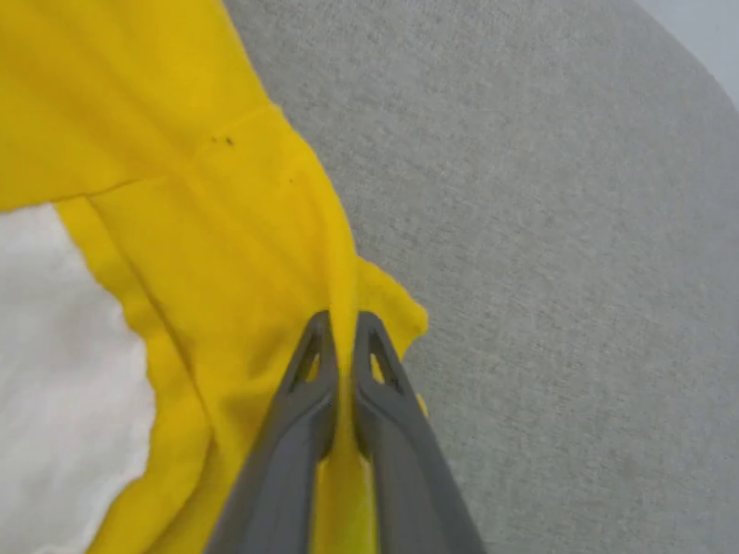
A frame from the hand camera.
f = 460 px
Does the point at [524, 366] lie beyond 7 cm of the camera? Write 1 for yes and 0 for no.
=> 1
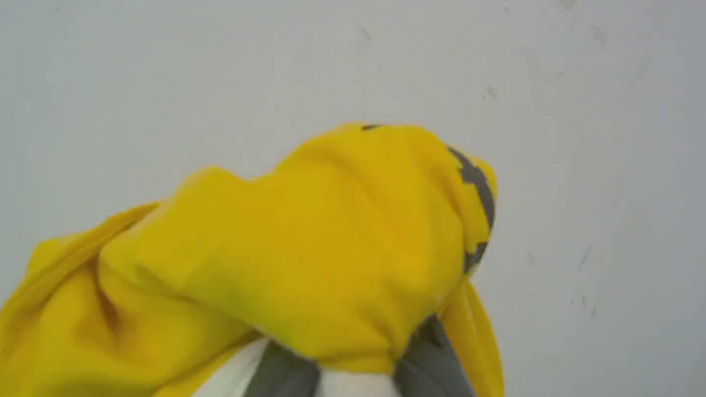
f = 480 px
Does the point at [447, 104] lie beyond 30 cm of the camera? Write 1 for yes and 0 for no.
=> 1
